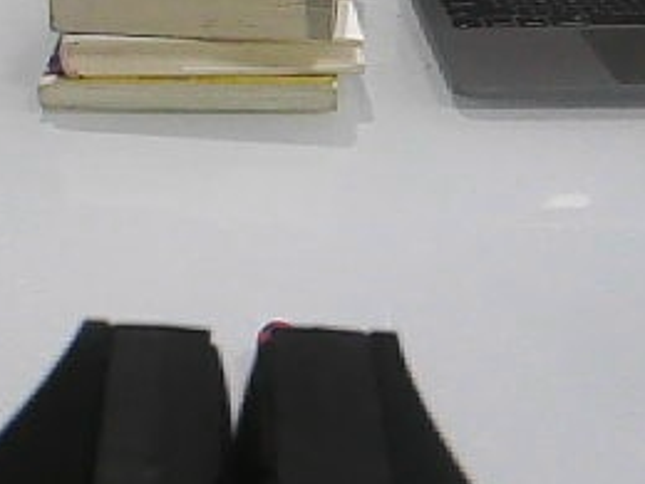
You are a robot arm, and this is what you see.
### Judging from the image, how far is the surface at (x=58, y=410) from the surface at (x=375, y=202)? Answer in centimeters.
44.1 centimeters.

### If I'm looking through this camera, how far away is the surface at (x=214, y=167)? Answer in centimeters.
56.3 centimeters.

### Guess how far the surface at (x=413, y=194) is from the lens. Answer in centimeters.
54.4 centimeters.

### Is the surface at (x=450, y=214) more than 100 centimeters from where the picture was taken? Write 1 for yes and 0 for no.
0

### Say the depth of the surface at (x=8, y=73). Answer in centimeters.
65.9 centimeters.

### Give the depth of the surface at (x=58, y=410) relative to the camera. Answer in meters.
0.101 meters.

